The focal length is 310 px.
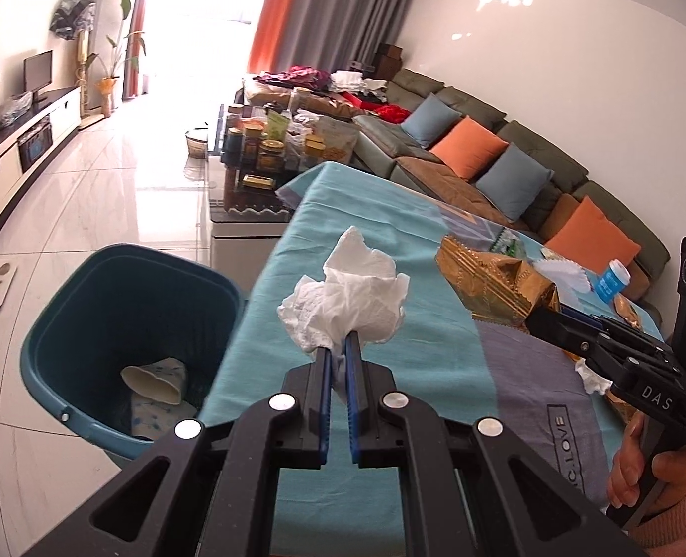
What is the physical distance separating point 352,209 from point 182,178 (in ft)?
5.127

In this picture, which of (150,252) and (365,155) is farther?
(365,155)

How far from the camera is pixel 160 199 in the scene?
1.305 m

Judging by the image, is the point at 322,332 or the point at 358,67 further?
the point at 358,67

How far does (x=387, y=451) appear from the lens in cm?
6.6

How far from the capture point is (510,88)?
65.33 inches

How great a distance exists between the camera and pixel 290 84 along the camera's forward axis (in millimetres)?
2090

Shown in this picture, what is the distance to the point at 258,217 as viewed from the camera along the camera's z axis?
0.776 meters

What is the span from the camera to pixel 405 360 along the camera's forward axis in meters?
0.202

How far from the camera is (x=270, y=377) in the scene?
16.4 centimetres

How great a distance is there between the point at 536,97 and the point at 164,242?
2.355 m

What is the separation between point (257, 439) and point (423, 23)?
12.094ft

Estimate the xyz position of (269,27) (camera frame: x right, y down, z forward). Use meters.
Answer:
(-0.745, -2.566, 2.285)

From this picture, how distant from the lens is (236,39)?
2958 mm

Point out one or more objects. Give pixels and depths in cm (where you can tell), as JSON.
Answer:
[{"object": "sofa", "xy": [546, 151], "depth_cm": 138.4}, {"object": "blue-capped bottle", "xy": [611, 281]}, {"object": "gold wrapper", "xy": [487, 281], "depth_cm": 14.9}, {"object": "white paper cup", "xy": [153, 378]}, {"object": "crumpled white tissue", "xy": [347, 298], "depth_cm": 12.2}, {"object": "blue trash bin", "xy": [49, 340]}]

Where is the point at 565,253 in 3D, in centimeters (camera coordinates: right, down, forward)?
(103.1, -10.0, 114.0)

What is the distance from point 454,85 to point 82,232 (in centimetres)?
285.4

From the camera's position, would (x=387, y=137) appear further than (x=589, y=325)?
Yes
